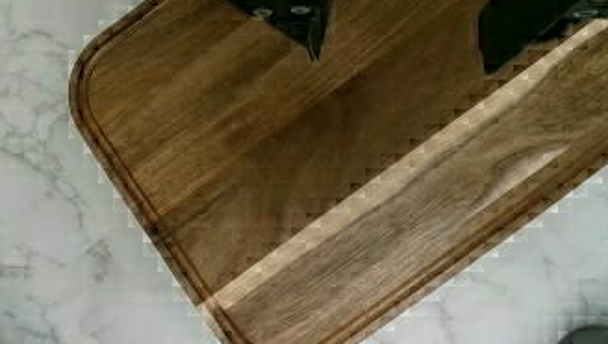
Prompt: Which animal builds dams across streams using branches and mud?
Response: The beaver

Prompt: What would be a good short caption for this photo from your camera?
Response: Wooden board on a marbled surface

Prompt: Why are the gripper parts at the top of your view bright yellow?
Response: They aren't yellow; they're black.

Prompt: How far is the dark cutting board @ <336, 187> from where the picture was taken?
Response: Roughly 43.1 centimetres.

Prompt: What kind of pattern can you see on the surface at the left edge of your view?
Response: It has a marble-like pattern of grey veins on a pale background.

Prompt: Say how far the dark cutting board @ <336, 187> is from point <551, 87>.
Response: Roughly 17.4 centimetres.

